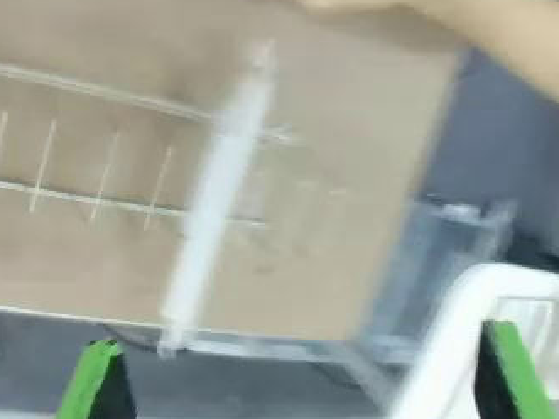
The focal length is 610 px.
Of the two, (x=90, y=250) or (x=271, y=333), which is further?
(x=271, y=333)

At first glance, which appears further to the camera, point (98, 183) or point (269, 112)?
point (269, 112)

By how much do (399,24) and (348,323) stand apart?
0.327 meters

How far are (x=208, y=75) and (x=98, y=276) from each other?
0.648ft

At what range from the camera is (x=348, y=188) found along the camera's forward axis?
0.607m

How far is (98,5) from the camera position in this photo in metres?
0.438

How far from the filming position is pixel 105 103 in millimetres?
470

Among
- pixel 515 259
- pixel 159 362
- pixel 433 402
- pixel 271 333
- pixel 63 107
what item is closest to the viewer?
pixel 63 107

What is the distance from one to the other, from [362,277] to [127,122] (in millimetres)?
311

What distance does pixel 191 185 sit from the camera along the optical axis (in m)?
0.530

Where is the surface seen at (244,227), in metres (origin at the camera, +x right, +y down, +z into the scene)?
(-0.033, 0.016, 0.570)

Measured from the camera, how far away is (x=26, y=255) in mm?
485

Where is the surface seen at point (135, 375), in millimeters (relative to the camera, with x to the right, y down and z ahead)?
(-417, 482, 1714)

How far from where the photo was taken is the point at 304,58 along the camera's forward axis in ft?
1.745

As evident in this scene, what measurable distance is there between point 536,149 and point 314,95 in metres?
1.810

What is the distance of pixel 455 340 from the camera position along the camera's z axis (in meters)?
0.788

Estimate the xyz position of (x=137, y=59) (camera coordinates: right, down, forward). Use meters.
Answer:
(-0.112, -0.118, 0.468)

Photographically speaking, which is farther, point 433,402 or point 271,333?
point 433,402

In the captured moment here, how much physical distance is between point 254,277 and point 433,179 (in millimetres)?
1443

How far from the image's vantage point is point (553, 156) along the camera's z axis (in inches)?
85.59

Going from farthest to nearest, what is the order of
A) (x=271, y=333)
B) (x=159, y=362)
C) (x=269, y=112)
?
1. (x=159, y=362)
2. (x=271, y=333)
3. (x=269, y=112)

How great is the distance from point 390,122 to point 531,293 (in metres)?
0.397

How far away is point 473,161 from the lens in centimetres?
198.7
